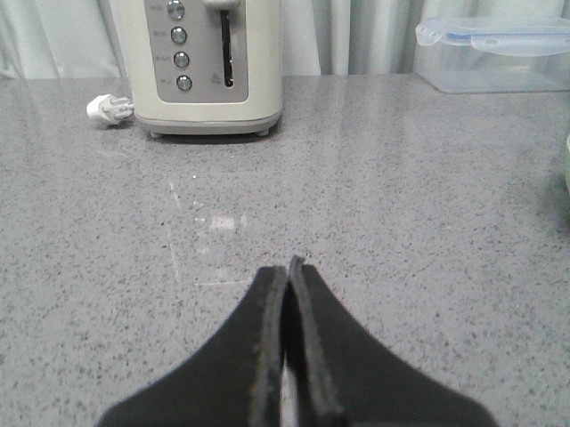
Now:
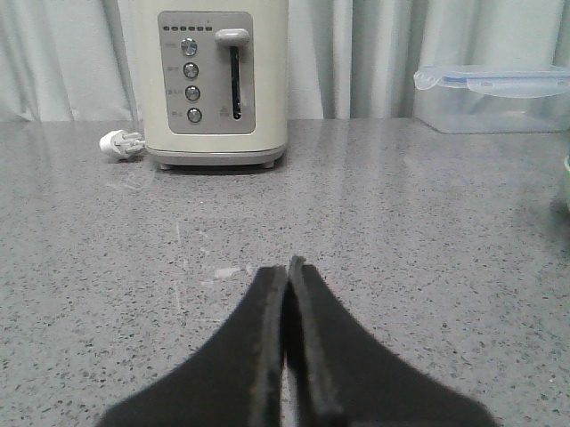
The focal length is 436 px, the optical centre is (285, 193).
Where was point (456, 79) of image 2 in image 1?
[460, 36]
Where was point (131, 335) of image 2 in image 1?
[126, 327]
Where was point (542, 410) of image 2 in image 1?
[530, 405]
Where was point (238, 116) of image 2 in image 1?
[230, 83]
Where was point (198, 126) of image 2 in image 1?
[188, 94]
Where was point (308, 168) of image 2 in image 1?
[304, 136]
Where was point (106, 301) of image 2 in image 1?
[100, 289]
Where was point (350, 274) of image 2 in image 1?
[345, 258]
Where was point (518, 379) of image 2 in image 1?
[508, 373]
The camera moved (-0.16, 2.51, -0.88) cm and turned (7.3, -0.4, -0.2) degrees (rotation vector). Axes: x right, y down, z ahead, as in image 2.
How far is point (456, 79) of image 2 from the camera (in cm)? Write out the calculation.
In image 1: (460, 36)
Lens distortion: small
Corrected for the turn = (460, 36) rotated by (-7.3, 0.4, 0.2) degrees = (458, 97)
Shift in y = 97 - 79 = 18 px
Pixels from centre = 97 - 193 = -96 px
Depth = (focal length * move down - pixels from centre * move ahead) / shift = (436 * 2.51 - (-96) * (-0.88)) / 18 = (1094.36 - 84.48) / 18 = 1009.88 / 18 = 56.1 cm
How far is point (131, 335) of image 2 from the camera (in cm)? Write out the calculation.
In image 1: (126, 327)
Lens distortion: small
Corrected for the turn = (126, 327) rotated by (-7.3, 0.4, 0.2) degrees = (121, 390)
Shift in y = 390 - 335 = 55 px
Pixels from centre = 390 - 193 = 197 px
Depth = (focal length * move down - pixels from centre * move ahead) / shift = (436 * 2.51 - 197 * (-0.88)) / 55 = (1094.36 - (-173.36)) / 55 = 1267.72 / 55 = 23.0 cm
